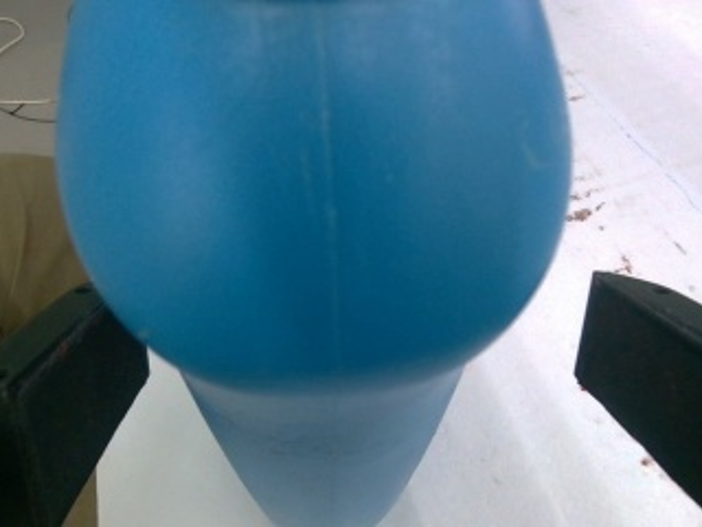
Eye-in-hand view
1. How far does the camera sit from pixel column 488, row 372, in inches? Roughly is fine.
8 inches
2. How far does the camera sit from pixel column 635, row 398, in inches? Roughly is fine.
3 inches
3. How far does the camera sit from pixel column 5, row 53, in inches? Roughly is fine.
51 inches
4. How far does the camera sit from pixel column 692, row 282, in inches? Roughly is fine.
9 inches
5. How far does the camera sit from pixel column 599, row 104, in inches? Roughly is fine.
12 inches
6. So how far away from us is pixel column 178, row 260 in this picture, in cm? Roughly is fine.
4 centimeters
